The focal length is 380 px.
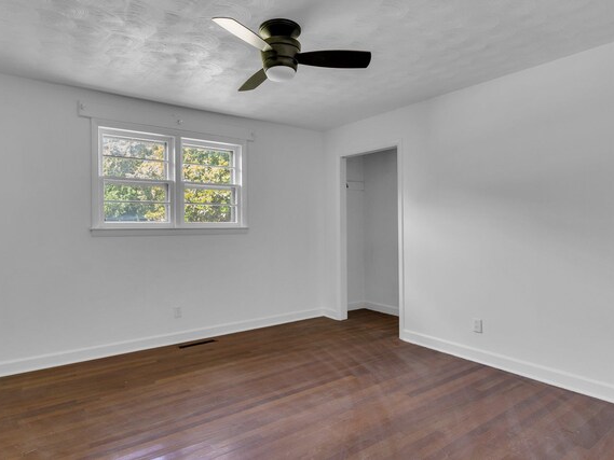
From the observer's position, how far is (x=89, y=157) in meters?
3.67

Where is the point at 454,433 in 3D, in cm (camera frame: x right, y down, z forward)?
(89, 123, 234)

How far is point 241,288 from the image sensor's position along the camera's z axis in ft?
15.3

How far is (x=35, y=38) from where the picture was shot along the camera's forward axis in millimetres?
2615

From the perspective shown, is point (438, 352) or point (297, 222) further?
point (297, 222)

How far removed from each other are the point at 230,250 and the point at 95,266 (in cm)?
147

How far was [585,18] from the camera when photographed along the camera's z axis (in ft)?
8.18

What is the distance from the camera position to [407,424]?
2.44 meters

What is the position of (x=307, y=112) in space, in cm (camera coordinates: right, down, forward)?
(0, -137, 447)

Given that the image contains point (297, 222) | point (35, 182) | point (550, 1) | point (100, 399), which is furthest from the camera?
point (297, 222)

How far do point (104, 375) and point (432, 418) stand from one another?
8.74 ft

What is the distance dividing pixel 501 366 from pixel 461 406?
96 centimetres

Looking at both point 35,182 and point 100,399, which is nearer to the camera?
point 100,399

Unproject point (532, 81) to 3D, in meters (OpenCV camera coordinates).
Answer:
(1.87, -1.24, 3.23)

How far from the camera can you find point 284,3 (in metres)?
2.24

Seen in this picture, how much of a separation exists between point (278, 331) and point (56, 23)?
3625 millimetres

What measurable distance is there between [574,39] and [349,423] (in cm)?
307

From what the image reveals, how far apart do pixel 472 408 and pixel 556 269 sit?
1319 mm

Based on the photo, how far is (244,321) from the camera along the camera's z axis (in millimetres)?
4676

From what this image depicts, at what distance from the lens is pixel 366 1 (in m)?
2.26

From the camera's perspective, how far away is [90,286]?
3665 mm

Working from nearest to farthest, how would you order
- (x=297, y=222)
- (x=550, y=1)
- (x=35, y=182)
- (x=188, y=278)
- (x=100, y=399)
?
(x=550, y=1), (x=100, y=399), (x=35, y=182), (x=188, y=278), (x=297, y=222)

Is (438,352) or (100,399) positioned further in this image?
(438,352)
